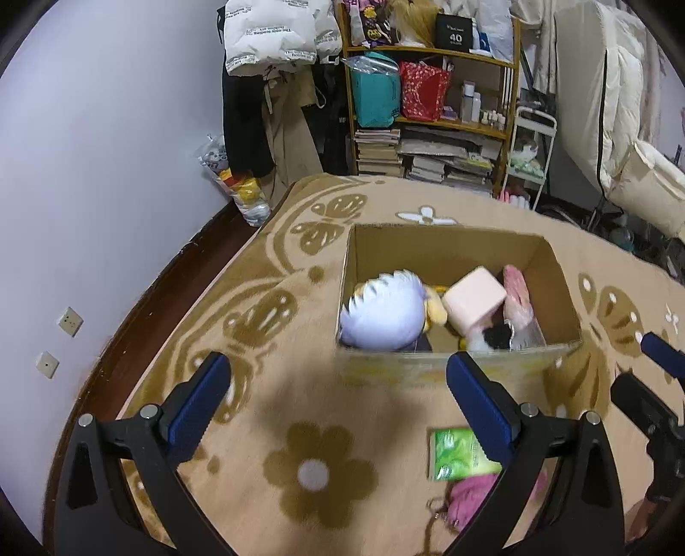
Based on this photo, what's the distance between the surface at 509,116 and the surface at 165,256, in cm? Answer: 156.6cm
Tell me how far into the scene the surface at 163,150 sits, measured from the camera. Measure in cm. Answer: 79.4cm
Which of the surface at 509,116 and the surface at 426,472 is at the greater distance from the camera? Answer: the surface at 509,116
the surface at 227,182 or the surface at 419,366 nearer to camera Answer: the surface at 419,366
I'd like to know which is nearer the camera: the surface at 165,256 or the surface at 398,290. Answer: the surface at 398,290
